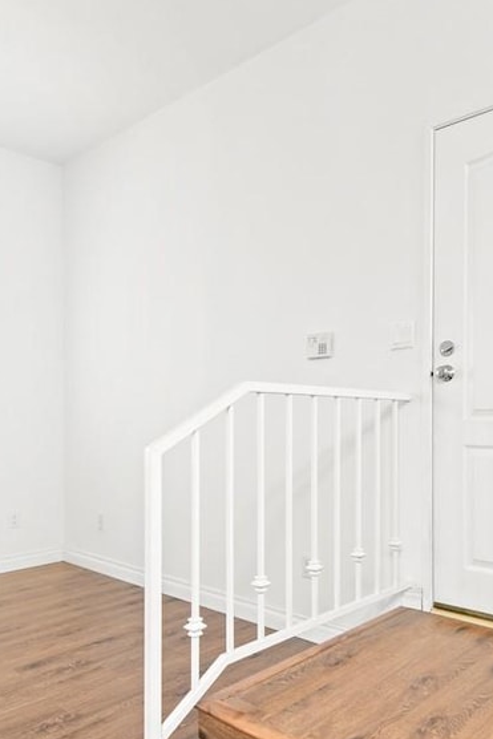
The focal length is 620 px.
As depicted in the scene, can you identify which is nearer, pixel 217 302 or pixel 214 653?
pixel 214 653

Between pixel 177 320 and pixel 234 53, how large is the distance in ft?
4.44

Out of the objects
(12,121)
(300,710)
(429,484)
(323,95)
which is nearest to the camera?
(300,710)

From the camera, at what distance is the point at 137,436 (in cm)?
382

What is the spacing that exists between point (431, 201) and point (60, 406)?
314cm

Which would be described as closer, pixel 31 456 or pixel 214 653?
pixel 214 653

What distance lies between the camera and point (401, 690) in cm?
162

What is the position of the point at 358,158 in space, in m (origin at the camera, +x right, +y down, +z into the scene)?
(0.47, -0.87, 2.63)

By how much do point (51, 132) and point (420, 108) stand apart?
8.57 ft

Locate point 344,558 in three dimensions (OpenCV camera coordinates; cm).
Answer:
(42, 81, 254)

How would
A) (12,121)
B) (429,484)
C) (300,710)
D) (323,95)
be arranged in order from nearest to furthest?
(300,710) < (429,484) < (323,95) < (12,121)

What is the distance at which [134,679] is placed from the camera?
234cm

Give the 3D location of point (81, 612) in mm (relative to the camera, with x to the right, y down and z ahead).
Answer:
(-847, 1268, 3225)

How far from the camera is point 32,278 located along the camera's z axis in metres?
4.51

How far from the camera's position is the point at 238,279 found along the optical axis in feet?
10.3

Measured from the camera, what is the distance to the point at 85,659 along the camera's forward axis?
2555 mm

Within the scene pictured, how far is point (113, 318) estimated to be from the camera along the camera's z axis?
13.4ft

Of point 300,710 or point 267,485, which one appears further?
point 267,485

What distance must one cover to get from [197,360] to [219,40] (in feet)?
5.01

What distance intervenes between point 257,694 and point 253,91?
8.89 feet

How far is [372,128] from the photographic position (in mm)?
2587

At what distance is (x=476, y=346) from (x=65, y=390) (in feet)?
10.5

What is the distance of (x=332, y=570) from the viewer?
103 inches
